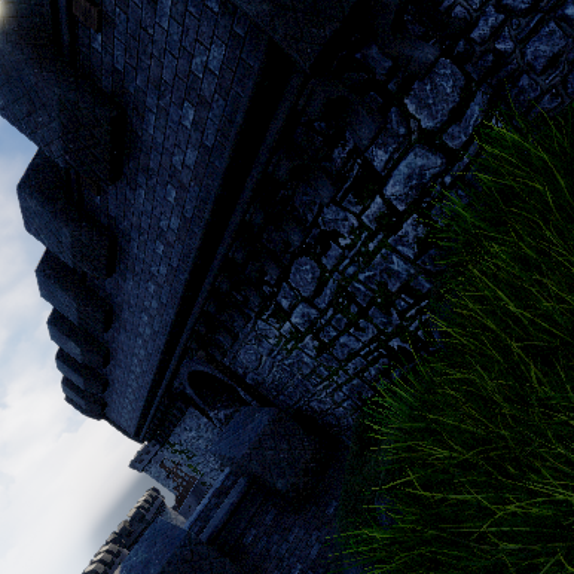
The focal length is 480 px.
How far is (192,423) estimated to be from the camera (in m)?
16.3

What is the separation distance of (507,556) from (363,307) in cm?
501

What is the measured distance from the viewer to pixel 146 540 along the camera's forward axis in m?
8.83

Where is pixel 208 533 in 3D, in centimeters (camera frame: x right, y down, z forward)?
(-157, 498, 904)

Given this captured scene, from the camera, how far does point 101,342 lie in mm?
14017

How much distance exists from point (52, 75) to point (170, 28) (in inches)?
78.8

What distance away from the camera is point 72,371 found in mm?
16228

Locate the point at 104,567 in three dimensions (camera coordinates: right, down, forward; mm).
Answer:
(-21957, 33997, 54249)

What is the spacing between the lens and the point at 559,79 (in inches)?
209

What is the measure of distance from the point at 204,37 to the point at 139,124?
1.87 meters

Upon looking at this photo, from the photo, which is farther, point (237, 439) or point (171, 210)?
point (237, 439)

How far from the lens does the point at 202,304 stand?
30.1 ft

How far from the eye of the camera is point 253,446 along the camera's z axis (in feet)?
31.0

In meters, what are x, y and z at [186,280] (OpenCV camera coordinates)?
(-1.77, -0.05, 8.62)

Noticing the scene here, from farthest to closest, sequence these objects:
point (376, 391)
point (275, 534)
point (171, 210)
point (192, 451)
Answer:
point (192, 451) > point (275, 534) > point (376, 391) > point (171, 210)

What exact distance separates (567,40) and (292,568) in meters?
9.57

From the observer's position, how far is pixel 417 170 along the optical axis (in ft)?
17.5

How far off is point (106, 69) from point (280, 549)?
8.72 meters

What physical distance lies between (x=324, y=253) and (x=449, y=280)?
2562 mm

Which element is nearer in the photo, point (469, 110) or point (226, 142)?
point (469, 110)

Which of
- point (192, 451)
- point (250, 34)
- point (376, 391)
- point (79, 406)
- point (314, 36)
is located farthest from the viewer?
point (79, 406)

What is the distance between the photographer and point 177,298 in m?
9.28

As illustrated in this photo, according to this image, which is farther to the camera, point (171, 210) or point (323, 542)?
point (323, 542)
